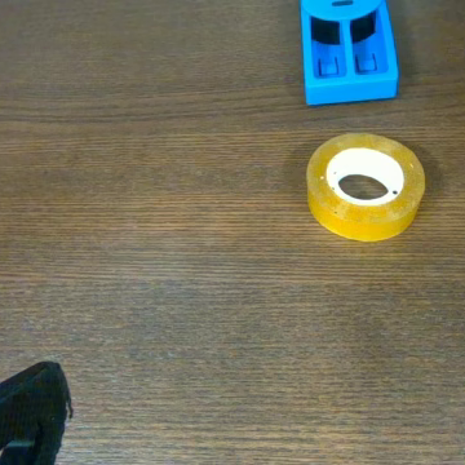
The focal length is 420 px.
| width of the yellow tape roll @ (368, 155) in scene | 5.5 centimetres |
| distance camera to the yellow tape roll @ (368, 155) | 21.1 centimetres |
